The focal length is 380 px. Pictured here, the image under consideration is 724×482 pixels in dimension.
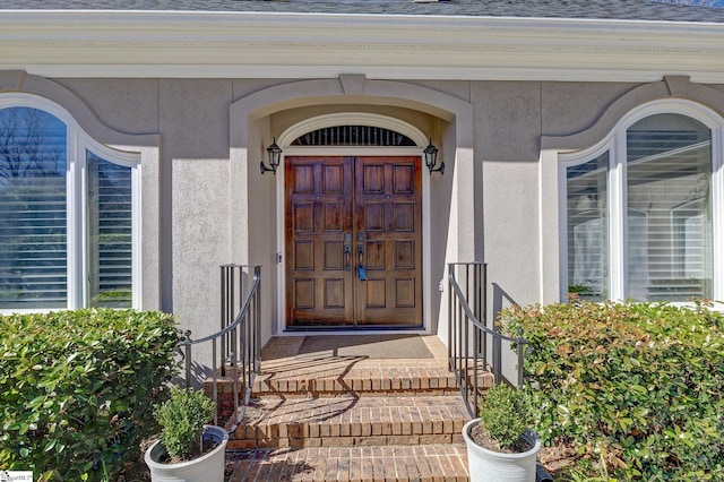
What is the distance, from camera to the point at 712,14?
13.1 ft

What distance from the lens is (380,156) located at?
4734mm

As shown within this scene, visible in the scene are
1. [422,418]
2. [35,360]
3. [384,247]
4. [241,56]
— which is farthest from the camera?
[384,247]

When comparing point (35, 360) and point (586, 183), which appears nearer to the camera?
point (35, 360)

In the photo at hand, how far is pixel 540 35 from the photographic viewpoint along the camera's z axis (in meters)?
3.38

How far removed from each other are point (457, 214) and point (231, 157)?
225 cm

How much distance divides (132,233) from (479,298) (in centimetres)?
336

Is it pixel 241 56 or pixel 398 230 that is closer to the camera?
pixel 241 56

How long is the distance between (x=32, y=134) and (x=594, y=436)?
528 cm

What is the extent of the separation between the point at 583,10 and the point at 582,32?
3.24ft

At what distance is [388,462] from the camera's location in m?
2.65

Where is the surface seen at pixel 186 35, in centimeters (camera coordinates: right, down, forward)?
(-154, -179, 331)

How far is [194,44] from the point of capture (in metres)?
3.38

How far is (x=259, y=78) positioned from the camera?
3.66m

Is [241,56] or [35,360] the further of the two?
[241,56]

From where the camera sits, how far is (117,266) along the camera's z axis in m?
3.67

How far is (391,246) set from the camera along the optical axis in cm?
475

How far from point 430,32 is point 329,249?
261 centimetres

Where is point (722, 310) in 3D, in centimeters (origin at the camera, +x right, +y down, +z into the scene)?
(361, 70, 379)

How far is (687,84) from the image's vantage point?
12.2 ft

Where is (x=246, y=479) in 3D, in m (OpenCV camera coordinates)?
(-0.77, 1.57, 2.50)

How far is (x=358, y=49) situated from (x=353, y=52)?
58mm

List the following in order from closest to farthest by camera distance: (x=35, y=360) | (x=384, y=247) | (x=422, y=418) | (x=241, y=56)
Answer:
(x=35, y=360) < (x=422, y=418) < (x=241, y=56) < (x=384, y=247)
